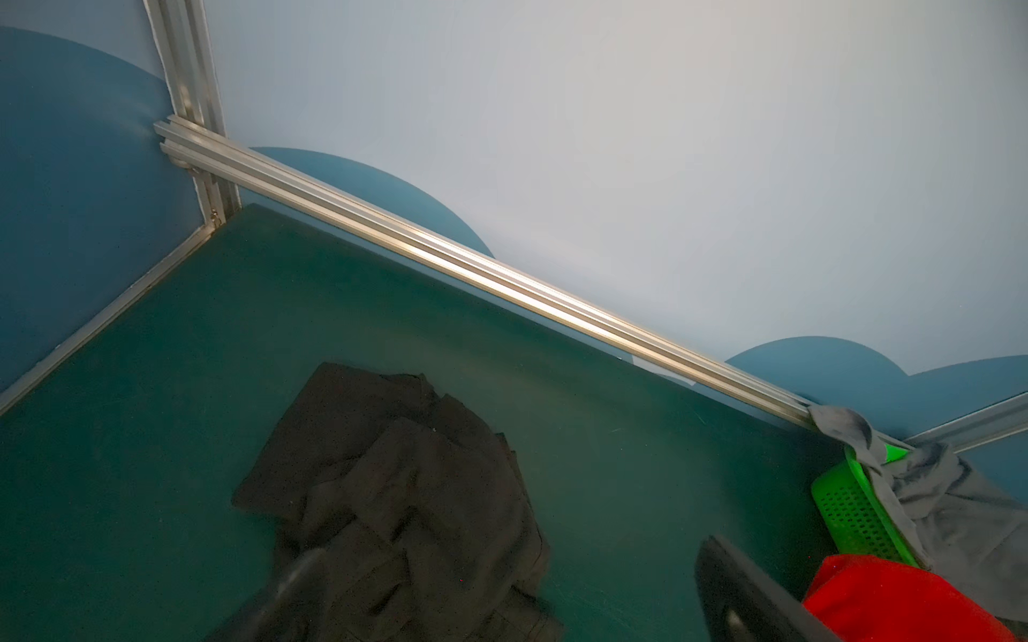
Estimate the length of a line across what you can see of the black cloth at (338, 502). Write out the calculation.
Real size ~ 23.7 cm
Edge pixels: (233, 502), (529, 502)
Size in pixels = 529 - 233 = 296 px
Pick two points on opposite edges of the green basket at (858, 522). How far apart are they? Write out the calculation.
Real size ~ 8.2 cm
Edge pixels: (832, 535), (883, 506)
Size in pixels = sqrt((883 - 832)**2 + (535 - 506)**2) = 59 px
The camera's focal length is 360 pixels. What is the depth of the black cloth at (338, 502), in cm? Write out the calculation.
Depth = focal length * real size / size in pixels = 360 * 23.7 / 296 = 28.8 cm
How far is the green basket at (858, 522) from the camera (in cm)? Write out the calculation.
Depth = focal length * real size / size in pixels = 360 * 8.2 / 59 = 50.0 cm
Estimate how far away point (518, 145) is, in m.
0.396
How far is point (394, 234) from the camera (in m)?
0.437
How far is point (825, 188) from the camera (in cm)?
38.5
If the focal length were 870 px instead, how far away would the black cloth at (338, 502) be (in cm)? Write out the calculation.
Depth = focal length * real size / size in pixels = 870 * 23.7 / 296 = 69.7 cm
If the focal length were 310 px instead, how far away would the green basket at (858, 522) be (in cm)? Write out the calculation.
Depth = focal length * real size / size in pixels = 310 * 8.2 / 59 = 43.1 cm
